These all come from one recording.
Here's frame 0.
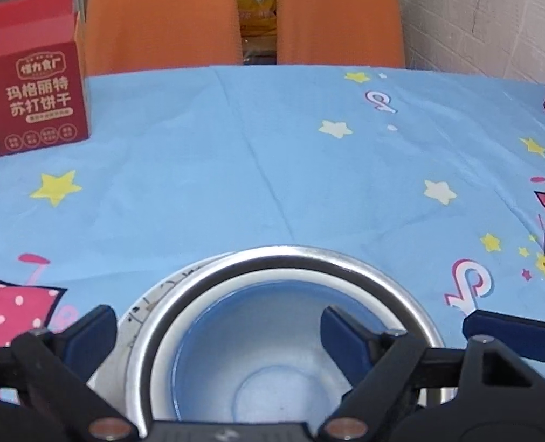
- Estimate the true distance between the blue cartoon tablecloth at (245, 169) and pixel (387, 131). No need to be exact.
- Close to 191mm.
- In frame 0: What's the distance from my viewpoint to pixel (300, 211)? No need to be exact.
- About 336mm.
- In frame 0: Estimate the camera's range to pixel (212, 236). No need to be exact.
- Its depth is about 304mm.
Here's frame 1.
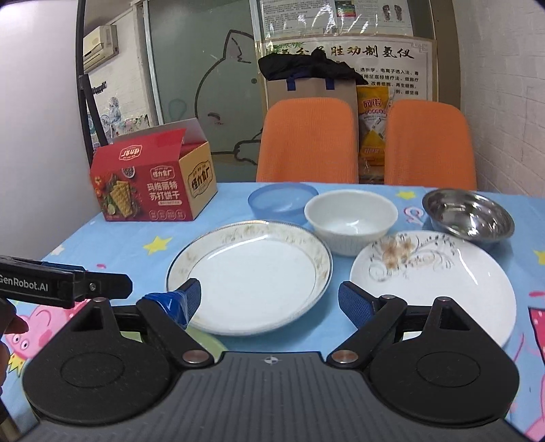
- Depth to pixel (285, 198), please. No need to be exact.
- It's about 415mm away.
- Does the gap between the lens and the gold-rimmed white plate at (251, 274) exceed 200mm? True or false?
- true
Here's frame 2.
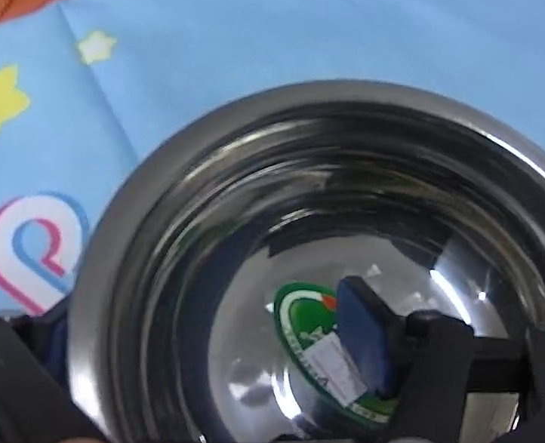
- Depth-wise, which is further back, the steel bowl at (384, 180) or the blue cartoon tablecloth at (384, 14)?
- Probably the blue cartoon tablecloth.
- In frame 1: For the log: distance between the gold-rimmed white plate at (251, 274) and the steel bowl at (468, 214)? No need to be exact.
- approx 325mm
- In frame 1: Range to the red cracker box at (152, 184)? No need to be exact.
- The camera is 399mm from the red cracker box at (152, 184).
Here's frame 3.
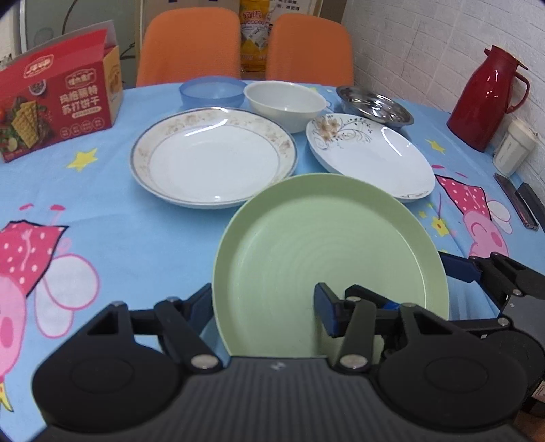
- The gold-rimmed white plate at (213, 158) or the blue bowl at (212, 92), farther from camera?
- Probably the blue bowl.
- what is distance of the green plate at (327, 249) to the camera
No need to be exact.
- 185mm from the camera.
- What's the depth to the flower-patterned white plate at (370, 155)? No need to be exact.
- The flower-patterned white plate at (370, 155) sits about 340mm away.
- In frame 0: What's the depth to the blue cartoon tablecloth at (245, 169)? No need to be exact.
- Around 371mm.
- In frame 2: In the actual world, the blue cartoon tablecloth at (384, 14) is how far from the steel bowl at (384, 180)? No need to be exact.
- 121mm or so.
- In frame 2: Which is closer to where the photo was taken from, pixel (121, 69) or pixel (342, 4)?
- Pixel (121, 69), I think.
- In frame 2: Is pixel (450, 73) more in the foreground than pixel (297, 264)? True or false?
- false
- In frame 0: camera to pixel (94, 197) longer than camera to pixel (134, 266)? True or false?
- true
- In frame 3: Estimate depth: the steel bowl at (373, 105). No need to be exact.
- Roughly 417mm from the viewpoint.
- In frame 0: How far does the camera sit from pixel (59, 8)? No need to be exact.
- About 300mm.
